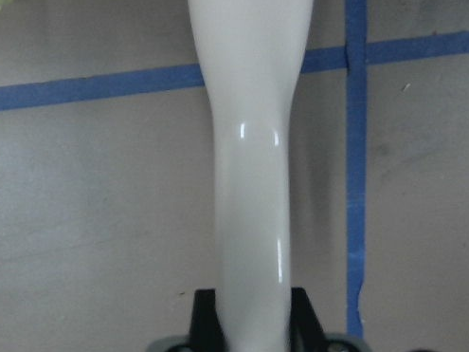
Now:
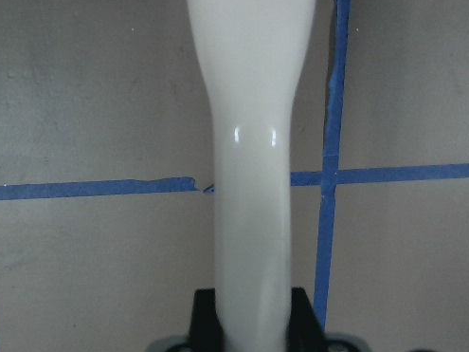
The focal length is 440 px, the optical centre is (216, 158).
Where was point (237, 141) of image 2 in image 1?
moved
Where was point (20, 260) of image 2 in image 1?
[422, 151]
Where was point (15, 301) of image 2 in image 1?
[398, 215]
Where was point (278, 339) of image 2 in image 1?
moved
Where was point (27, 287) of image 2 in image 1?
[418, 193]
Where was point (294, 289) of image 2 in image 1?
on the gripper
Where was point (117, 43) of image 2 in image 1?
out of view
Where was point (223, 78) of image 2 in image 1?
moved
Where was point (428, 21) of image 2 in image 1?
out of view
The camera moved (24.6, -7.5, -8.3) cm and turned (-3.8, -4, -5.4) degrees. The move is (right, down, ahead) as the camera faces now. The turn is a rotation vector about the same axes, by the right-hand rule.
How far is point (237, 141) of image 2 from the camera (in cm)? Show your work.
Same point in image 1: it moved, so can't triangulate
Depth ≈ 13.6 cm
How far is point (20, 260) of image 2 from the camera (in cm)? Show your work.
Same point in image 1: (422, 151)
Lens distortion: small
With the camera's turn undone = (422, 151) rotated by (3.8, 4, 5.4) degrees = (462, 143)
Parallax in x = 462 − 20 = 442 px
Pixels from centre = 462 − 216 = 246 px
Depth = (focal length × move right − pixels from centre × move ahead) ÷ parallax = (440 × 24.6 − 246 × (-8.3)) ÷ 442 = (10824 − (-2041.8)) ÷ 442 = 12865.8 ÷ 442 = 29.1 cm
